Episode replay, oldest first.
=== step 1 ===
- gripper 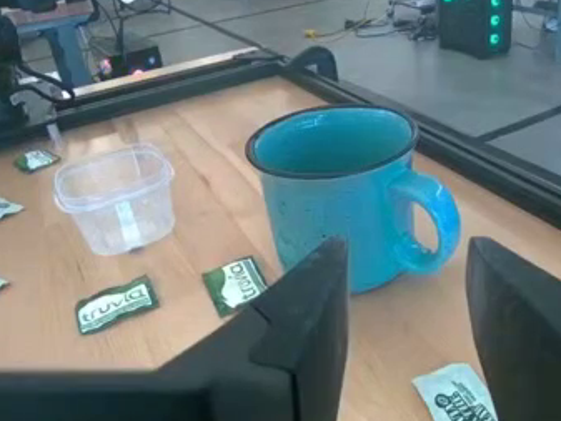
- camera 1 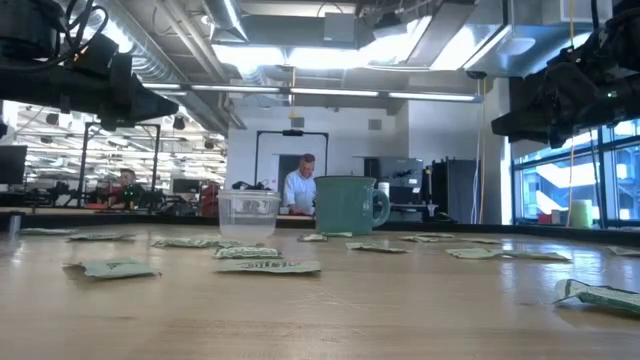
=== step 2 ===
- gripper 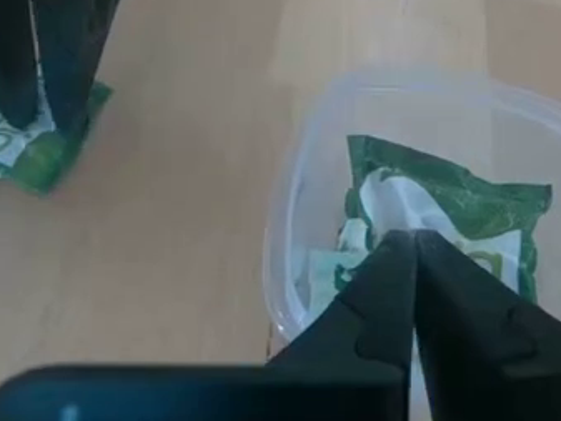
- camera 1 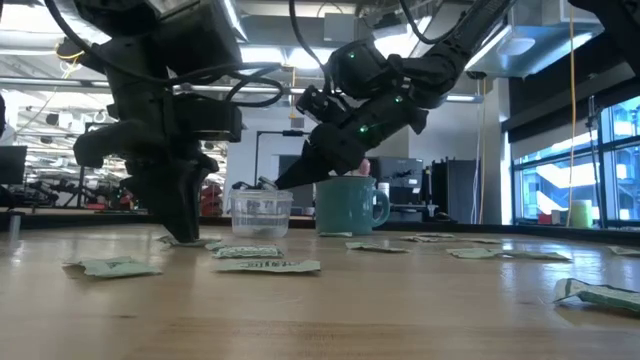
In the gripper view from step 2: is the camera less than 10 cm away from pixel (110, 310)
No.

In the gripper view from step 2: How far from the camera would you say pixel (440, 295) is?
8.0 cm, roughly.

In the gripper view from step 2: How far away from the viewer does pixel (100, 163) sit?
I'd say 19.3 cm.

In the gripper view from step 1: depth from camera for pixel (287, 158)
Roughly 38.6 cm from the viewpoint.

